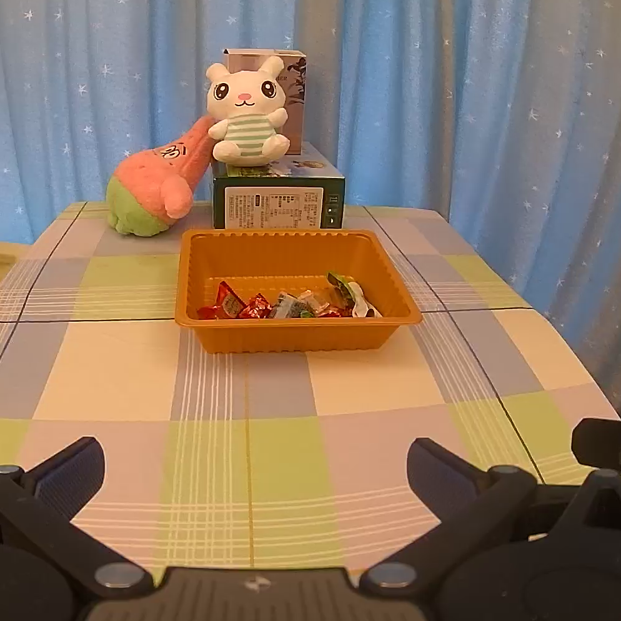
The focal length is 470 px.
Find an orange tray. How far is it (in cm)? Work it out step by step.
Position in the image: (297, 340)
Opposite edges: (177, 292), (407, 289)
Apparent size = √((407 - 177)² + (292 - 289)²) = 230 px
Physical size ≈ 27.5 cm
Distance from the camera = focal length · physical size / apparent size = 470 · 27.5 / 230 = 56.2 cm
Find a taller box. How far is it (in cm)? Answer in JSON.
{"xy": [291, 84], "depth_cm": 71.8}
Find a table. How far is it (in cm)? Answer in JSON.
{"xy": [244, 396], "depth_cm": 48.5}
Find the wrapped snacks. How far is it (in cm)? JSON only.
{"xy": [288, 305], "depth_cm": 57.8}
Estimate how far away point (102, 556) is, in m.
0.063
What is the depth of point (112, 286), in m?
0.646
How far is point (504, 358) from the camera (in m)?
0.545
